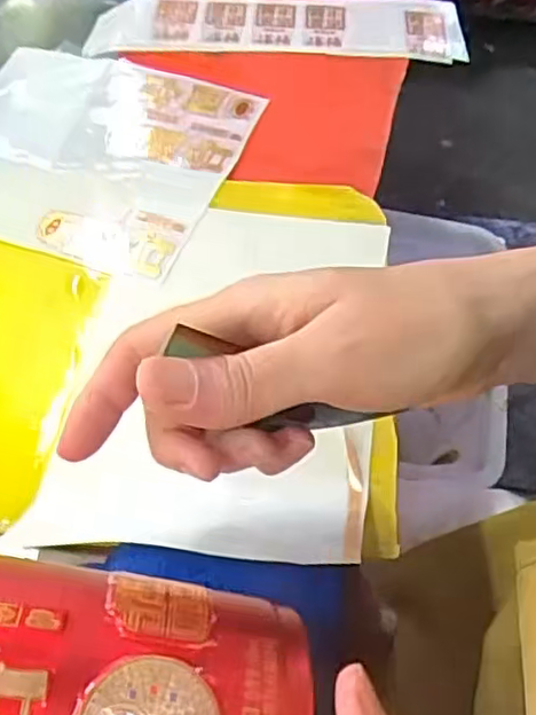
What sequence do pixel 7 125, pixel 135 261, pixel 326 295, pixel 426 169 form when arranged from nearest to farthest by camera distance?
pixel 326 295, pixel 135 261, pixel 7 125, pixel 426 169

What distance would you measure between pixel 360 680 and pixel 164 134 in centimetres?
39.8

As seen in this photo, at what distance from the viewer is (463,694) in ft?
1.327

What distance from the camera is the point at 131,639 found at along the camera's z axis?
20.1 cm

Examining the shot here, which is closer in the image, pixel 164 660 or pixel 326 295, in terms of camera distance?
pixel 164 660

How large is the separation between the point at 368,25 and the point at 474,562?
0.416 metres

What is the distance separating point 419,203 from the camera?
1.686 meters

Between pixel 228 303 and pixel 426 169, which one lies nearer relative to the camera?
pixel 228 303

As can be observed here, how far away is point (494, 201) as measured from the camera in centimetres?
173.5

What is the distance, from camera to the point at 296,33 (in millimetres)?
576

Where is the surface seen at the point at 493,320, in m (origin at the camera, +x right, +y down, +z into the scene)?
(0.069, -0.011, 0.221)

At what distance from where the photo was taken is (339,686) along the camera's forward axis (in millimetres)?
208

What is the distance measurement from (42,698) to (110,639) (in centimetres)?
2.2

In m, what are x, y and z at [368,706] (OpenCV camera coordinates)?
(0.028, 0.098, 0.203)

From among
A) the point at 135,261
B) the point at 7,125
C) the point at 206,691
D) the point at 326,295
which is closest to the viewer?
the point at 206,691

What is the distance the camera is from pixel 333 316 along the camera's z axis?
212mm

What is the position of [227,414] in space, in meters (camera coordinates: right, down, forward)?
(-0.012, 0.016, 0.205)

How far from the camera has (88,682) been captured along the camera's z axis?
0.622ft

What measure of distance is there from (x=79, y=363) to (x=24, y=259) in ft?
0.289

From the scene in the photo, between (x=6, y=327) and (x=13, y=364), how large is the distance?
0.087 feet

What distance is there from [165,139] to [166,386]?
1.131 ft

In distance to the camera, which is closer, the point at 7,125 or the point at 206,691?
the point at 206,691

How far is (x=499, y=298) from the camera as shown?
0.738 ft
